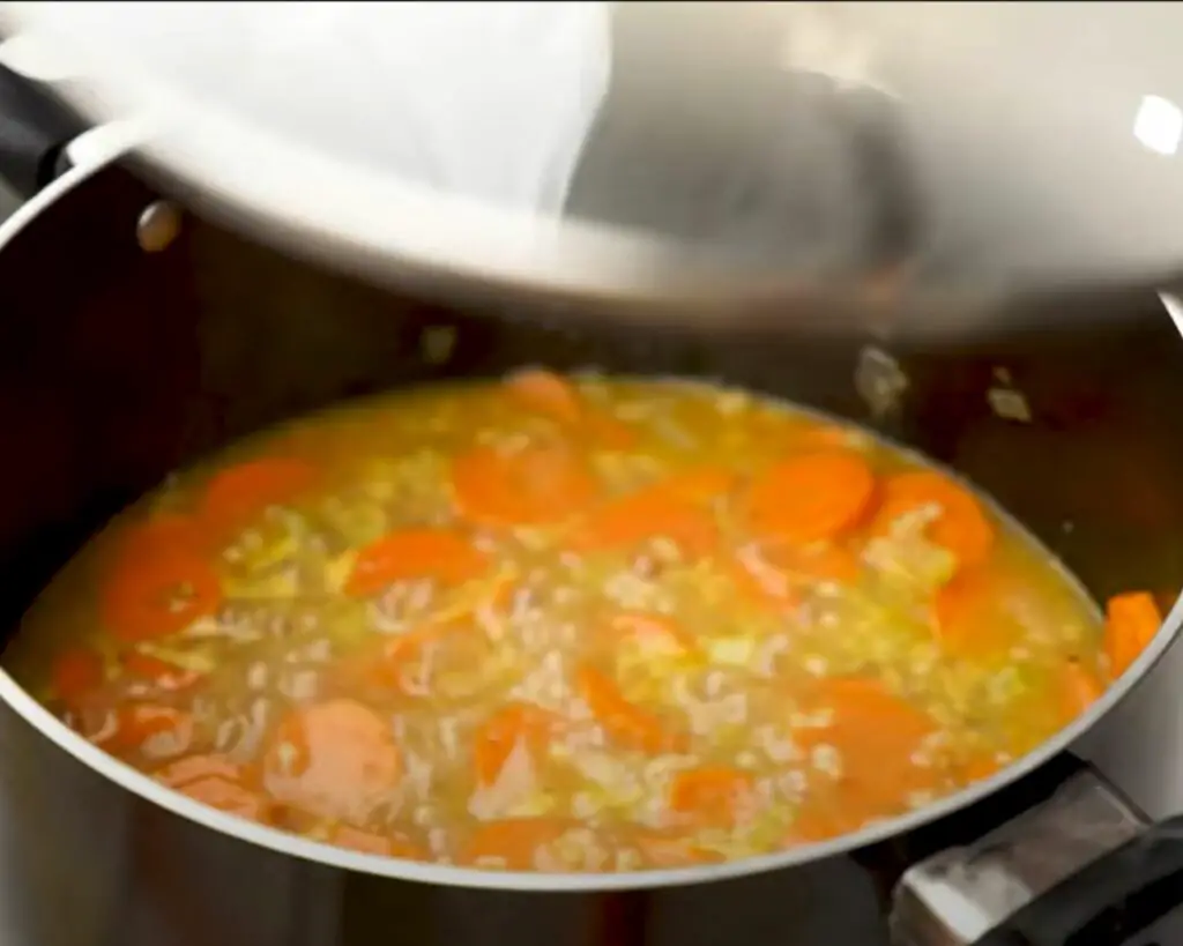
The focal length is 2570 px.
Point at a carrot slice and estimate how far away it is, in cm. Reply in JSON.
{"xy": [521, 485], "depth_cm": 52.0}
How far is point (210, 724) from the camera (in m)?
0.47
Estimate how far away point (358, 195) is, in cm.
32.8
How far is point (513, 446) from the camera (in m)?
0.53
